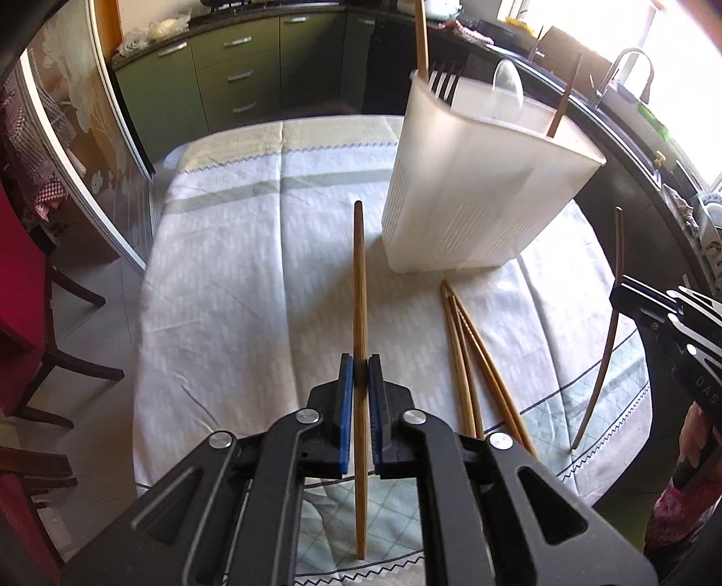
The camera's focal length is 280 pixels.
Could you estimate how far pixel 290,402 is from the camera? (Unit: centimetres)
Roughly 18.9 centimetres
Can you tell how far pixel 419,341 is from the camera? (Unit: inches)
Roughly 8.6 inches
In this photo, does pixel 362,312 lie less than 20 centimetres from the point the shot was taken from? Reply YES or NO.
YES
